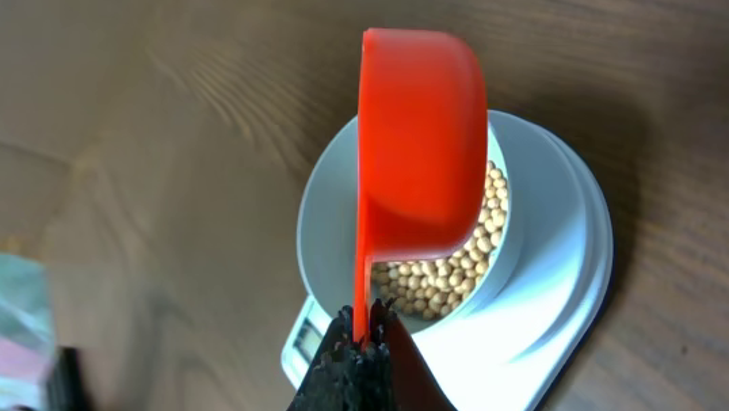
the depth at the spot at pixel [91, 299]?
0.615 meters

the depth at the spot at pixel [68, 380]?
0.544 meters

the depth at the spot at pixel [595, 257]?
0.199 meters

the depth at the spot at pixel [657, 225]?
0.211 meters

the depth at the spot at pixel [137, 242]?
0.570 meters

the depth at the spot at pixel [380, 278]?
0.241 meters

